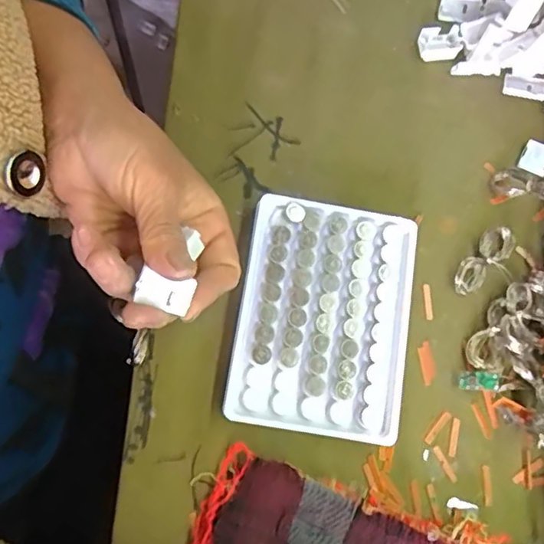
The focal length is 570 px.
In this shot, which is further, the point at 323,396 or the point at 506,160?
the point at 506,160

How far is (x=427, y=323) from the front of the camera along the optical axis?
34.2 cm

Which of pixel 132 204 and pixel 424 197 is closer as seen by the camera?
pixel 132 204

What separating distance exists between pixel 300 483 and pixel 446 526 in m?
0.082

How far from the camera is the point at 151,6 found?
1.094 m

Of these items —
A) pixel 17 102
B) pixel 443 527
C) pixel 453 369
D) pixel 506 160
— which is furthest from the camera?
pixel 506 160

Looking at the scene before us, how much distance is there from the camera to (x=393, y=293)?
0.325 m

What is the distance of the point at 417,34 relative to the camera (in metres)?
0.383

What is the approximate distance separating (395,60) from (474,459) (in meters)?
0.259

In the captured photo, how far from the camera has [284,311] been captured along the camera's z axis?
321mm

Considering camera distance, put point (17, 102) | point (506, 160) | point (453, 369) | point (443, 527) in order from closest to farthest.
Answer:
point (17, 102) → point (443, 527) → point (453, 369) → point (506, 160)

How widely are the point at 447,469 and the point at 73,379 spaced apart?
25.1 centimetres

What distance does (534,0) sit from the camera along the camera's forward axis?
0.352m

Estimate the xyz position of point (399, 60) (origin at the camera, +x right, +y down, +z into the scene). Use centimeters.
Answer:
(8.6, -14.3, 38.6)

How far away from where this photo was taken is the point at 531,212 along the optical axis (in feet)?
1.182

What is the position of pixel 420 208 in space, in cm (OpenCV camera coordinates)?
(9.5, -4.0, 36.5)

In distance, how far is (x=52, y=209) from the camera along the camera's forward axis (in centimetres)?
31.2

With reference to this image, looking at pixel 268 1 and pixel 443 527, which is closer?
pixel 443 527

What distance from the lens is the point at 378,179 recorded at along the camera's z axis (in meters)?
0.369

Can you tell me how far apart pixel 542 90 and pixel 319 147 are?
0.153 meters

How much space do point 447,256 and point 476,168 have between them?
6.4 cm

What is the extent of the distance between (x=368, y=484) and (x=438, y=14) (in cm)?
30.9

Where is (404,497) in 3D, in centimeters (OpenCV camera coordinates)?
(7.3, 12.4, 31.5)
